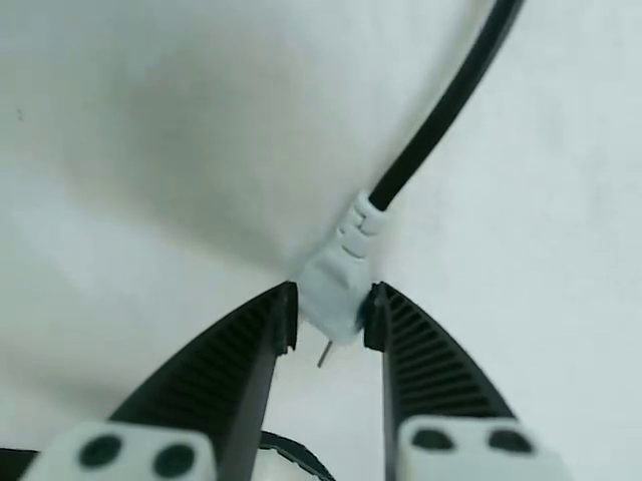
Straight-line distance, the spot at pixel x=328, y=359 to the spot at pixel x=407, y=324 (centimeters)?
Around 5.9 centimeters

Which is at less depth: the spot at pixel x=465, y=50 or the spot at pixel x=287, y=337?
The spot at pixel x=465, y=50

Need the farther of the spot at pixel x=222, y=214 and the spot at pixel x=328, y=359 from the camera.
The spot at pixel x=328, y=359

